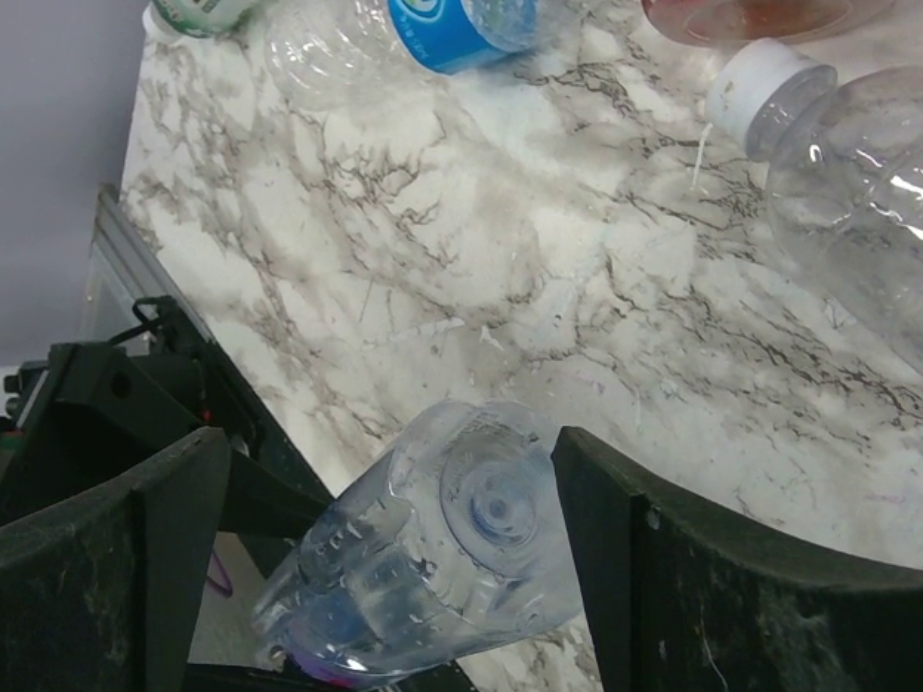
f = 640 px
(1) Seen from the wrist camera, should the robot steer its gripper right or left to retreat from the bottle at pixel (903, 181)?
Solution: Left
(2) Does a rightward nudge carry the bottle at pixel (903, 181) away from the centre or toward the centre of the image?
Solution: Away from the centre
